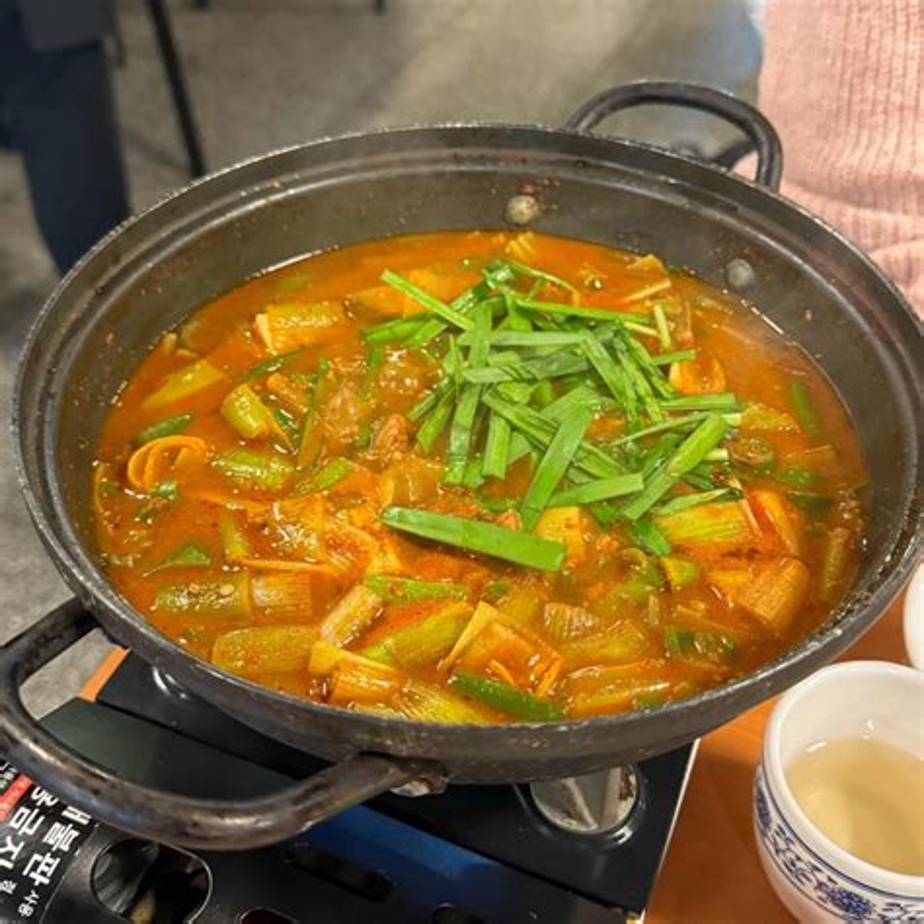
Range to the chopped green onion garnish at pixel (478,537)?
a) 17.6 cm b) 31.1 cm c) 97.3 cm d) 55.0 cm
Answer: d
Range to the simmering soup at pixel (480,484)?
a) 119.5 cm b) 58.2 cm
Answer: b
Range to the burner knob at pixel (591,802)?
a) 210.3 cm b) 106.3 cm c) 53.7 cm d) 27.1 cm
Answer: c
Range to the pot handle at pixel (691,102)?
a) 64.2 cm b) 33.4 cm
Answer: a
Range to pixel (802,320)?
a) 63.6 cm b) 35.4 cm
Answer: a
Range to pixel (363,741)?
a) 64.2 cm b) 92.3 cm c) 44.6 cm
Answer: c
